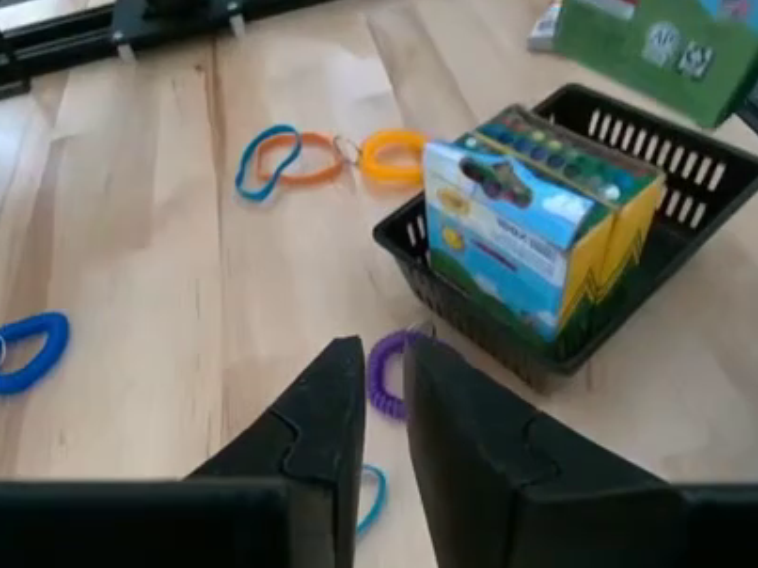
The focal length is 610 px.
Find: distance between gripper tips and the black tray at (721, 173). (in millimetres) 260 mm
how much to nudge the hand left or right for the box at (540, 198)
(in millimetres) right by 63 mm
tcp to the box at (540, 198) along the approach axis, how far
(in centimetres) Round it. 11 cm
